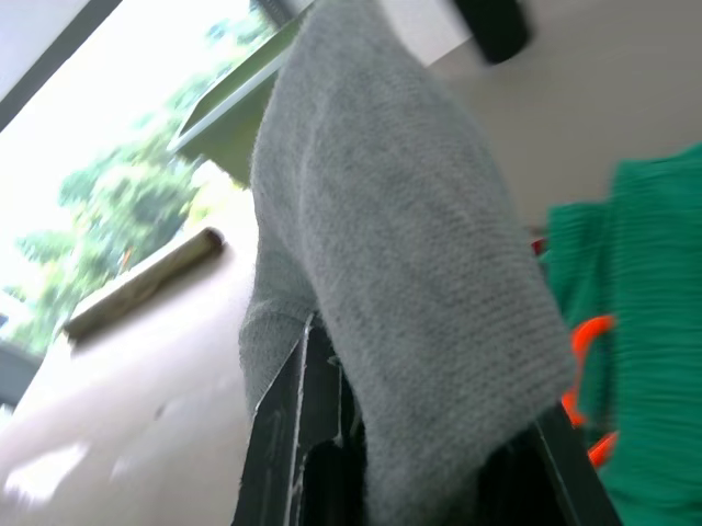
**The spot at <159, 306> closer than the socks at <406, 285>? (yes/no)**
no

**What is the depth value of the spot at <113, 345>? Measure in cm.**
approximately 58.6 cm

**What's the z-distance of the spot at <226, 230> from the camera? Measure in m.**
approximately 0.580 m

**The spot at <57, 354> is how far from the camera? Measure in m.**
approximately 0.733 m

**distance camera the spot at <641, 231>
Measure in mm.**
approximately 178 mm

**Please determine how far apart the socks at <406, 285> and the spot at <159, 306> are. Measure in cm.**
approximately 57.6 cm

